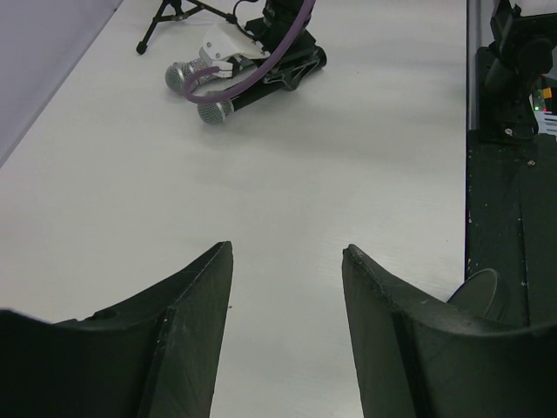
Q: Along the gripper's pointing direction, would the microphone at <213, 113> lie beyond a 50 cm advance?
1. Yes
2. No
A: 2. No
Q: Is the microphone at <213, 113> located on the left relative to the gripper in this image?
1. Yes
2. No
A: 1. Yes
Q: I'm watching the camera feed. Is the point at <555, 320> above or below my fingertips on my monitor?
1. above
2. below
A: 2. below
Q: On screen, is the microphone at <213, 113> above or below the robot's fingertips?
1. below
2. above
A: 2. above
